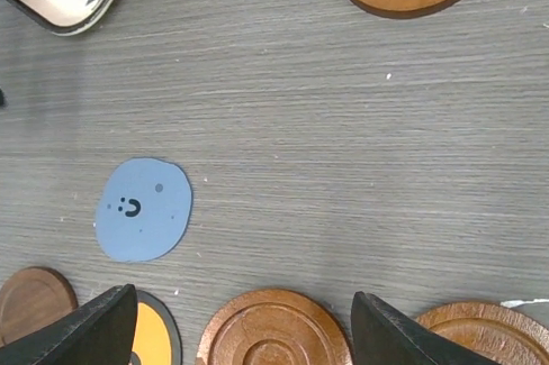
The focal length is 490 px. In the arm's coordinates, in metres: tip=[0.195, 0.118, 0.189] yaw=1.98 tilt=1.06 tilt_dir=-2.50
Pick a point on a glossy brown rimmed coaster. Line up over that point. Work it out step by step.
Glossy brown rimmed coaster: pixel (275, 356)
Where the gripper would land: (349, 305)
Error right in the image: about -0.048 m
Error up in the image: about -0.034 m
Image right, in the arm's axes = (cos(yaw), sin(yaw)) = (cos(1.98), sin(1.98)) = (-0.398, 0.917)
Image up, in the arm's axes = (-sin(yaw), cos(yaw)) = (-0.917, -0.398)
Move = error right * image right + error up * image up = -0.048 * (-0.398, 0.917) + (-0.034) * (-0.917, -0.398) = (0.050, -0.030) m
Target = tip + move = (0.195, 0.118) + (0.050, -0.030) = (0.245, 0.088) m
Length of the move = sqrt(0.050^2 + (-0.030)^2) = 0.058 m
Already lined up (within 0.02 m)? 0.058 >= 0.02, so no
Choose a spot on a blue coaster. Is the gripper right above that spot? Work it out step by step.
Blue coaster: pixel (145, 204)
Where the gripper would land: (349, 305)
Error right in the image: about -0.154 m
Error up in the image: about 0.078 m
Image right, in the arm's axes = (cos(yaw), sin(yaw)) = (cos(1.98), sin(1.98)) = (-0.398, 0.917)
Image up, in the arm's axes = (-sin(yaw), cos(yaw)) = (-0.917, -0.398)
Move = error right * image right + error up * image up = -0.154 * (-0.398, 0.917) + 0.078 * (-0.917, -0.398) = (-0.010, -0.172) m
Target = tip + move = (0.195, 0.118) + (-0.010, -0.172) = (0.185, -0.054) m
Length of the move = sqrt((-0.010)^2 + (-0.172)^2) = 0.172 m
Lined up (within 0.02 m)? 0.172 >= 0.02, so no
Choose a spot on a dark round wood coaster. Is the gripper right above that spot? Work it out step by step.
Dark round wood coaster: pixel (36, 300)
Where the gripper would land: (349, 305)
Error right in the image: about -0.256 m
Error up in the image: about 0.004 m
Image right, in the arm's axes = (cos(yaw), sin(yaw)) = (cos(1.98), sin(1.98)) = (-0.398, 0.917)
Image up, in the arm's axes = (-sin(yaw), cos(yaw)) = (-0.917, -0.398)
Move = error right * image right + error up * image up = -0.256 * (-0.398, 0.917) + 0.004 * (-0.917, -0.398) = (0.098, -0.236) m
Target = tip + move = (0.195, 0.118) + (0.098, -0.236) = (0.293, -0.118) m
Length of the move = sqrt(0.098^2 + (-0.236)^2) = 0.256 m
Lined up (within 0.02 m)? 0.256 >= 0.02, so no
